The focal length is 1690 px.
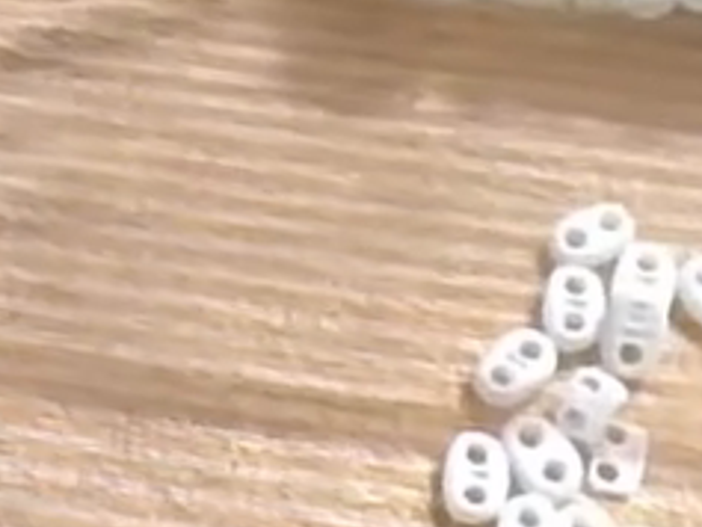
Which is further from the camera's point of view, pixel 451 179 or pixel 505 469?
pixel 451 179

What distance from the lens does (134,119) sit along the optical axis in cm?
45.1

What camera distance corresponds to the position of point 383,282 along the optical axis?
0.432 meters

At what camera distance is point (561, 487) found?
0.406 m

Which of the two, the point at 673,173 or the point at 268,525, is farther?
the point at 673,173

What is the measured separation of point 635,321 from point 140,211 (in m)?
0.127

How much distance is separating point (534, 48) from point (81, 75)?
12.3 cm

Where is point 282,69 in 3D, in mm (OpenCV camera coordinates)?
(-19, -53, 462)

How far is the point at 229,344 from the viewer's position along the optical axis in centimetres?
42.0

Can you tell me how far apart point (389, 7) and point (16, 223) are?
11.9cm

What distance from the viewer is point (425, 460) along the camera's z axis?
1.346 ft

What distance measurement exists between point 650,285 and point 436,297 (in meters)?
0.052

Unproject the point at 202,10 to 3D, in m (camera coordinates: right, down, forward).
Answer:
(-0.041, -0.070, 0.467)

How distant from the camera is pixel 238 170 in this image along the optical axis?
1.460 ft

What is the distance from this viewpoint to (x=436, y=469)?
40.7 cm

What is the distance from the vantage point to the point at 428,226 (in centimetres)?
44.0

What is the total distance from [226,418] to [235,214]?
57mm

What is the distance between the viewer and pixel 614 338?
42.3 cm

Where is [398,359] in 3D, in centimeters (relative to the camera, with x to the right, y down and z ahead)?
(1.2, 2.4, 42.2)

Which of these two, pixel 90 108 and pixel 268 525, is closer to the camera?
pixel 268 525

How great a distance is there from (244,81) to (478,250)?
0.262ft
